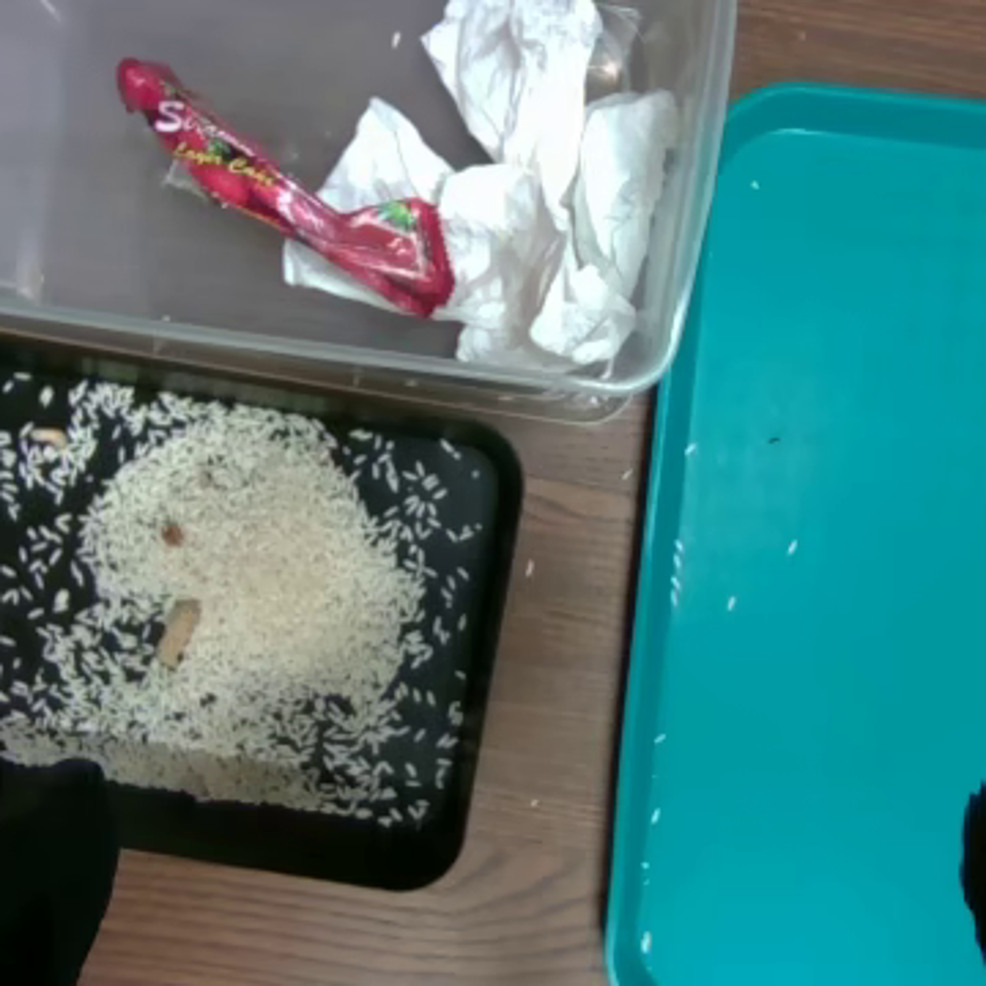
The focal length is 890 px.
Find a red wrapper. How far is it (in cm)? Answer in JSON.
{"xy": [382, 242], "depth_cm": 34.3}
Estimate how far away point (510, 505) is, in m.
0.379
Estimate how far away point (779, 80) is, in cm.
38.2
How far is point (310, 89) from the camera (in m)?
0.373
